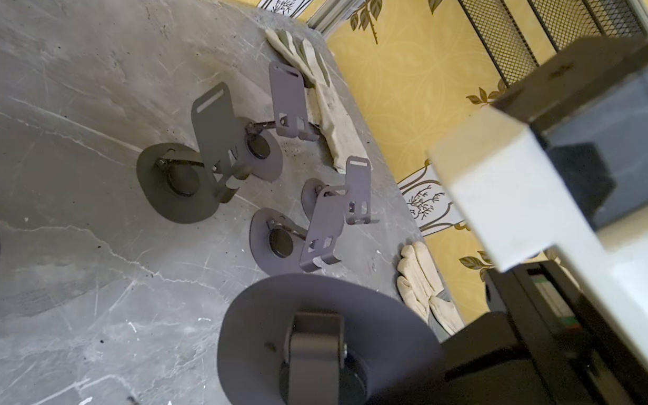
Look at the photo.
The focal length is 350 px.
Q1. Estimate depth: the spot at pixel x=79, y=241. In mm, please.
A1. 252 millimetres.

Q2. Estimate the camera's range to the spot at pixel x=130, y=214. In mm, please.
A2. 291 millimetres.

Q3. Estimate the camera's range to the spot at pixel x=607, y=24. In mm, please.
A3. 525 millimetres.

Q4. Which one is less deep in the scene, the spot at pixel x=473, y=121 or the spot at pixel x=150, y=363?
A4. The spot at pixel x=473, y=121.

